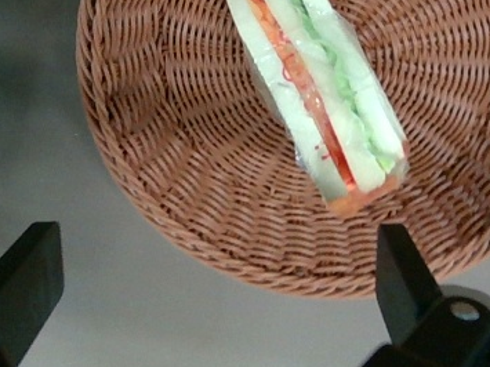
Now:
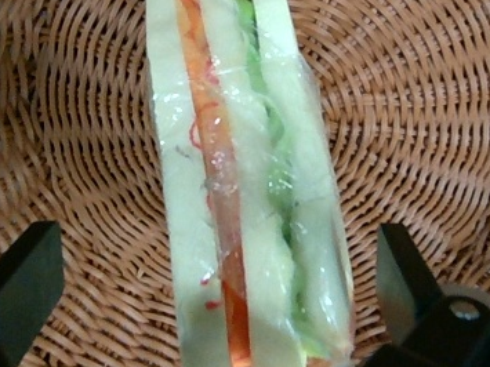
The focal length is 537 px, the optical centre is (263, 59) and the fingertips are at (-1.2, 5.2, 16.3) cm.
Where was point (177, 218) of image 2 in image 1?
[290, 121]
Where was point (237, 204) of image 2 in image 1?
[321, 101]
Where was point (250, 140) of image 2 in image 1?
[319, 67]
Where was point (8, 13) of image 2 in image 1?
[141, 42]
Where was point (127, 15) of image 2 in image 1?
[215, 21]
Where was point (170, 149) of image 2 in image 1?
[275, 85]
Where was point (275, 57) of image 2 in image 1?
[319, 16]
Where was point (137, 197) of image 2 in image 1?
[256, 139]
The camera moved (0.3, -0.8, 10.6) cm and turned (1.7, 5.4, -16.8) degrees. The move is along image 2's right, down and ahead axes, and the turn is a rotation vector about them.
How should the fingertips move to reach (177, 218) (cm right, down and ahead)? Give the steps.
Match in image 1: (290, 121)
Lens distortion: small
Without the rotation = (290, 121) rotated by (-1.7, -5.4, 16.8) degrees = (219, 135)
Disparity in y = 135 - 218 = -83 px
Pixels from centre = 135 - 59 = 76 px
Depth = (focal length * move down - pixels from centre * move ahead) / disparity = (537 * (-0.8) - 76 * 10.6) / (-83) = (-429.6 - 805.6) / (-83) = -1235.2 / (-83) = 14.9 cm
Right of the camera = (x - centre x) * depth / focal length = (177 - 263) * 14.9 / 537 = -2.4 cm
Down from the camera = (y - centre y) * depth / focal length = (218 - 59) * 14.9 / 537 = 4.4 cm
From the fingertips = (right, down, depth) - fingertips = (-2.4, 4.4, 14.9) - (-1.2, 5.2, 16.3) = (-1.2, -0.8, -1.4) cm
Between the fingers? maybe
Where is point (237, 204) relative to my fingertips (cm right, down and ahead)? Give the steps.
Match in image 1: (321, 101)
Lens distortion: small
Without the rotation = (321, 101) rotated by (-1.7, -5.4, 16.8) degrees = (254, 124)
Disparity in y = 124 - 204 = -80 px
Pixels from centre = 124 - 59 = 65 px
Depth = (focal length * move down - pixels from centre * move ahead) / disparity = (537 * (-0.8) - 65 * 10.6) / (-80) = (-429.6 - 689) / (-80) = -1118.6 / (-80) = 14.0 cm
Right of the camera = (x - centre x) * depth / focal length = (237 - 263) * 14.0 / 537 = -0.7 cm
Down from the camera = (y - centre y) * depth / focal length = (204 - 59) * 14.0 / 537 = 3.8 cm
From the fingertips = (right, down, depth) - fingertips = (-0.7, 3.8, 14.0) - (-1.2, 5.2, 16.3) = (0.5, -1.4, -2.3) cm
Between the fingers? no
